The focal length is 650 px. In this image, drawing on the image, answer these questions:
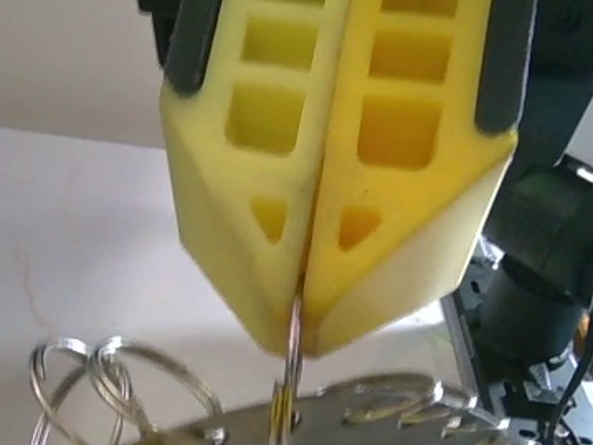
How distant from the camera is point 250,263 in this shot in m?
0.086

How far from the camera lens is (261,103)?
94 mm

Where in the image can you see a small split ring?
(289,364)

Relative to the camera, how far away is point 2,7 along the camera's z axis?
2.169 feet

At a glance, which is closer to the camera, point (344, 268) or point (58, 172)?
point (344, 268)

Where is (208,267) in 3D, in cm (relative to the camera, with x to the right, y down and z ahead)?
(-1.4, 0.7, 10.1)

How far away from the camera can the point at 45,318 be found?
422 mm

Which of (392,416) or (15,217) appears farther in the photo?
(15,217)

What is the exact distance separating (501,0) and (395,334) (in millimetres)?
390

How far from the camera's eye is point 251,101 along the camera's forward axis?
0.309 feet

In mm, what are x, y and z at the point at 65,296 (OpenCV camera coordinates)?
(-162, 52, 443)

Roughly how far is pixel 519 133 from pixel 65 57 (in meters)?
0.633

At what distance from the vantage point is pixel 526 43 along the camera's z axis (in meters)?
0.094

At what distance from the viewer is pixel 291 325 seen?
8.5 cm

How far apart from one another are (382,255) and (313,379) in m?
0.348

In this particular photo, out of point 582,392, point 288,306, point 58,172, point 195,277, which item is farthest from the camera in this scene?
point 58,172

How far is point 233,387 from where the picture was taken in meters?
0.399
